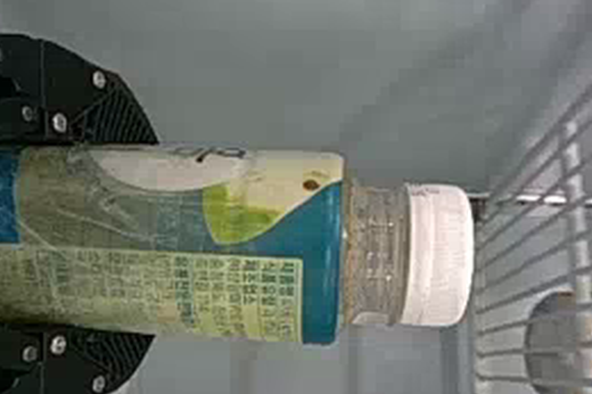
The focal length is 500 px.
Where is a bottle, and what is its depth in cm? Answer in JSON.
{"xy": [160, 240], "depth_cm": 11.6}
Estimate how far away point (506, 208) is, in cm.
37.5
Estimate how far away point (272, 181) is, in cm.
13.2
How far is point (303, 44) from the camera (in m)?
0.239
